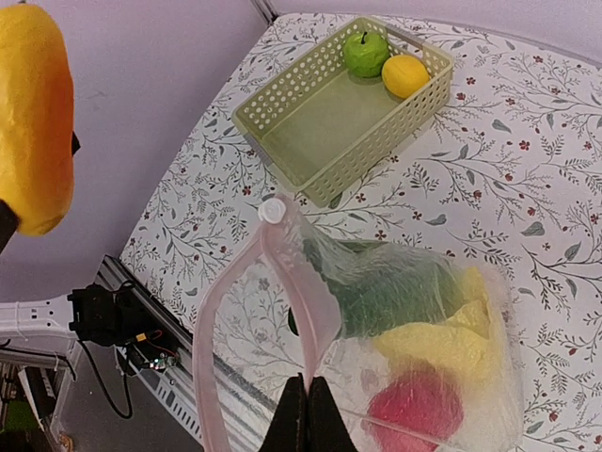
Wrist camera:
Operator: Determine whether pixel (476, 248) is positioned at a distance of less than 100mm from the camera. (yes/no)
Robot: no
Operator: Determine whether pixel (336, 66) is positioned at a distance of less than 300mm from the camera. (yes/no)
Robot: no
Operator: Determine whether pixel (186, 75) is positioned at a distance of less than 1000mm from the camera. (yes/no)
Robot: yes
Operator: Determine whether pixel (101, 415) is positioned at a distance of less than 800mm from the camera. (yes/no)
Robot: yes
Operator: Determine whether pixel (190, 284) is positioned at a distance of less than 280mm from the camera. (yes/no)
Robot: no
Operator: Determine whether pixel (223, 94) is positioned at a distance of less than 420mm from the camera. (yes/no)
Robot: no
